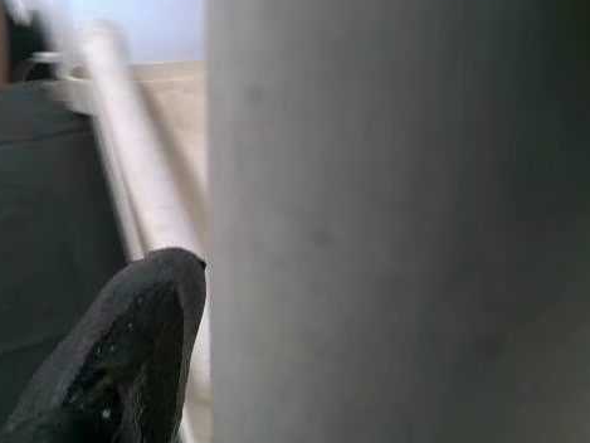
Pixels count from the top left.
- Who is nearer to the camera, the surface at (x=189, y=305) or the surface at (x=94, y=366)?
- the surface at (x=94, y=366)
